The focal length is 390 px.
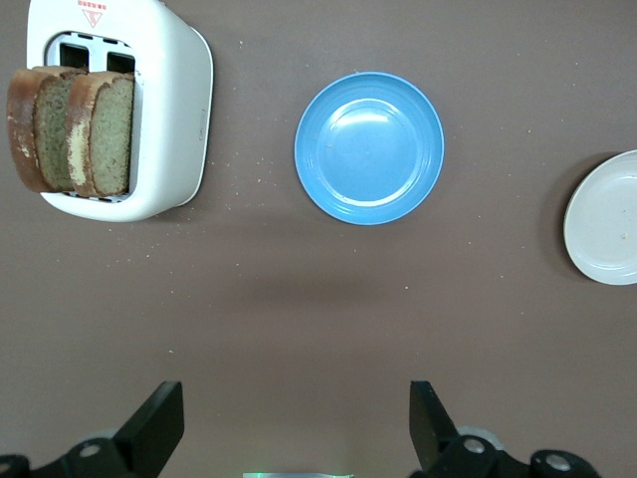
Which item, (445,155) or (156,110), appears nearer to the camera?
(156,110)

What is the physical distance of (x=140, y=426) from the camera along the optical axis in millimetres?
116

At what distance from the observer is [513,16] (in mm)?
495

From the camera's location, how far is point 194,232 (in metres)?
0.556

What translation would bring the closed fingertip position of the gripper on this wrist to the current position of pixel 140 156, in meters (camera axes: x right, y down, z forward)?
(-0.165, -0.146, 0.207)

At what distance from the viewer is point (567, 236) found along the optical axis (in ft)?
1.822

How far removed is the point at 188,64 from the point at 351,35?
21.6 centimetres

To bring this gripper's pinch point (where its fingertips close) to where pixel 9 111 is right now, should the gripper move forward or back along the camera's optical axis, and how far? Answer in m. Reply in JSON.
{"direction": "forward", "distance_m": 0.125}

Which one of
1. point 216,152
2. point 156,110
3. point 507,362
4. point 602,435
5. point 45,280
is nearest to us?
point 156,110

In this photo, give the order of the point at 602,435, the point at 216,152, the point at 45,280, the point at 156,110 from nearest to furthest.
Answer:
1. the point at 156,110
2. the point at 216,152
3. the point at 45,280
4. the point at 602,435

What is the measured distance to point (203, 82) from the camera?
1.513 feet

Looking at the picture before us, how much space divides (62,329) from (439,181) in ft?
2.000

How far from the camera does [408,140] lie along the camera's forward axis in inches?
20.57

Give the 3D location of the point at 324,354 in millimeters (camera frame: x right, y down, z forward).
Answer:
(5, 176, 613)

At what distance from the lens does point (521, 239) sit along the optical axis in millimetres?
574

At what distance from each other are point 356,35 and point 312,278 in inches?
13.28

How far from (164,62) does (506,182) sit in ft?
1.517

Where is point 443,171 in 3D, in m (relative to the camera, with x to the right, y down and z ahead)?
(0.172, -0.102, 0.545)

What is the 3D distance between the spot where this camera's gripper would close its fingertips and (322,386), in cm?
49.5

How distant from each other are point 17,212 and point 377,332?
0.553 meters

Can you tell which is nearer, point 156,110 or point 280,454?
point 156,110

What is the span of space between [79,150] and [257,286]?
0.326m

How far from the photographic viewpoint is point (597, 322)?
2.013 ft

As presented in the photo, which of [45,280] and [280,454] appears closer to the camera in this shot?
[45,280]

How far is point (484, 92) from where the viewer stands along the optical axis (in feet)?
1.702

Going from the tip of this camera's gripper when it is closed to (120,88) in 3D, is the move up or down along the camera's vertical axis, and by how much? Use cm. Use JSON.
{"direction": "up", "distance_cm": 19.8}

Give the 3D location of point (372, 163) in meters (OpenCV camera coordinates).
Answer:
(0.070, -0.110, 0.531)
